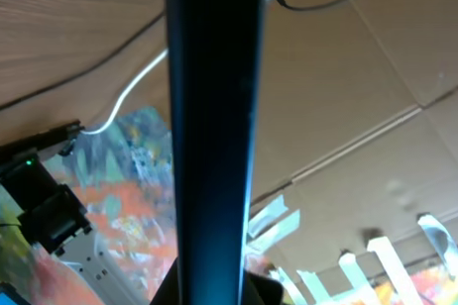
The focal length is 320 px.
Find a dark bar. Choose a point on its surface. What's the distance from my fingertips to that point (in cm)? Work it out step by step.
Where the fingertips would meet: pixel (209, 271), depth ~ 9.5 cm
Dark bar: pixel (214, 8), depth ~ 3.9 cm
Ahead = object depth - fingertip depth = 3.9 - 9.5 = -5.6 cm
Right of the fingertips ~ 0.1 cm
Down from the fingertips ~ -5.2 cm
Straight-line distance = sqrt(ahead**2 + right**2 + down**2) = sqrt((-5.6)**2 + 0.1**2 + (-5.2)**2) = 7.6 cm
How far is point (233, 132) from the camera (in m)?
0.047
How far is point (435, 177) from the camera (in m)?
0.797
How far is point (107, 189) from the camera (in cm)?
111.4
